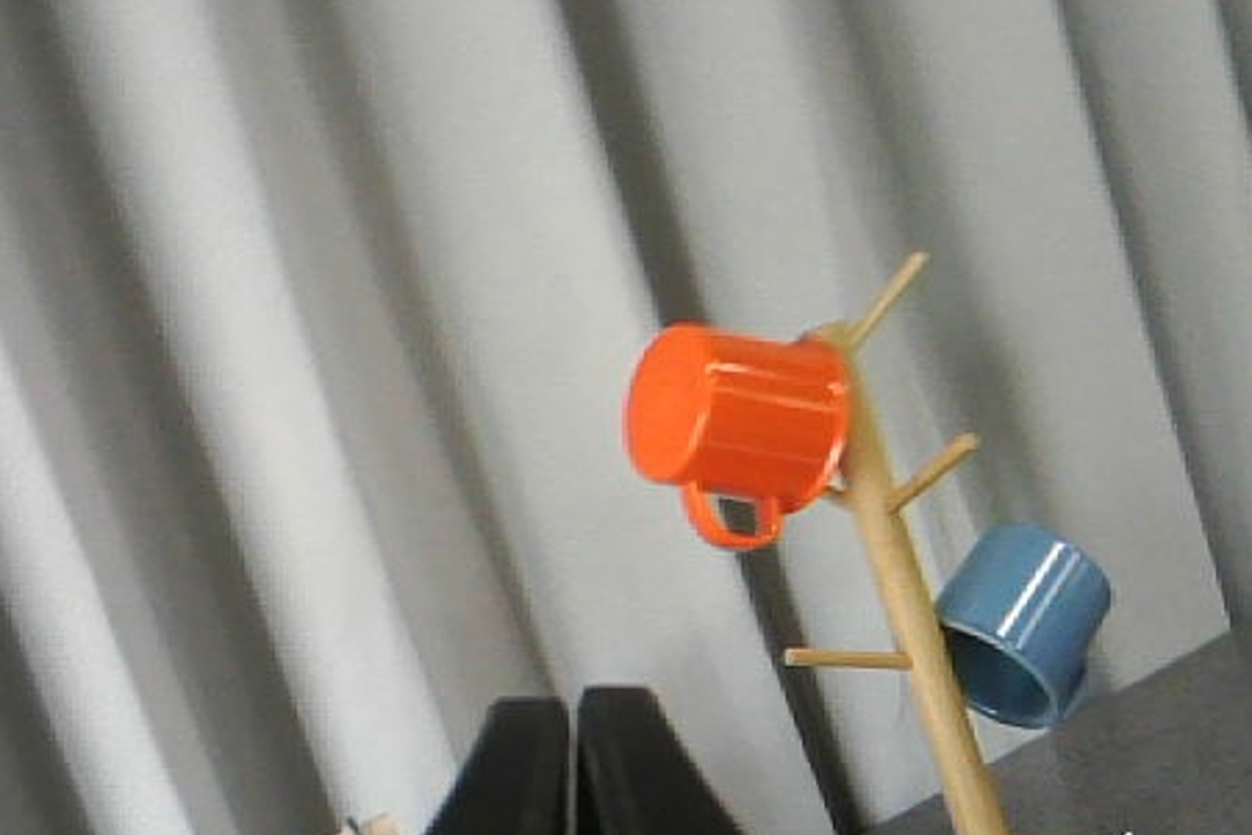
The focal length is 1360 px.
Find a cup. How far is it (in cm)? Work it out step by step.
Location: (1028, 600)
Edges: (986, 714), (1047, 532)
Apparent span = sqrt((1047 - 986)**2 + (714 - 532)**2) = 192 px
Actual span ~ 9.0 cm
Distance = focal length * actual span / apparent span = 1360 * 9.0 / 192 = 63.8 cm
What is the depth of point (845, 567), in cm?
76.2
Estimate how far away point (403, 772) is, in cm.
65.6
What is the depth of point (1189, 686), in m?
0.811
